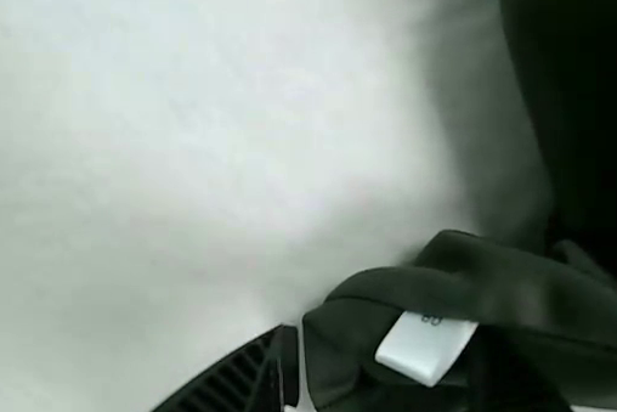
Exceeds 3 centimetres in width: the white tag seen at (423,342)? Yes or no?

no

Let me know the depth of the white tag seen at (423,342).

around 117 millimetres

